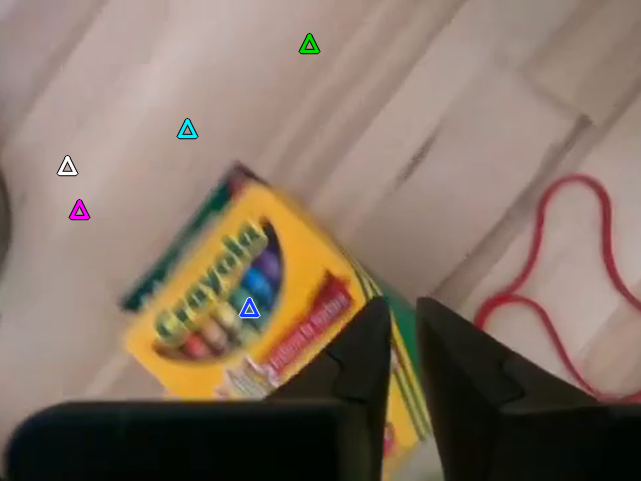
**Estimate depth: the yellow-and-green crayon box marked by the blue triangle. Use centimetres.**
~14.4 cm

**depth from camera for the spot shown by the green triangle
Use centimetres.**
~16.6 cm

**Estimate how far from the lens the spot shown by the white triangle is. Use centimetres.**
~18.4 cm

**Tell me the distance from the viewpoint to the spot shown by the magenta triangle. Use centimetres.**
~18.3 cm

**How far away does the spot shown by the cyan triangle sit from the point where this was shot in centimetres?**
~17.5 cm

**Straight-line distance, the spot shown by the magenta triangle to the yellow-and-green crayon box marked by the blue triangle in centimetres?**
~9.0 cm

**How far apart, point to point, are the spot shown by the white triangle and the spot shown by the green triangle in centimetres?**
~10.8 cm

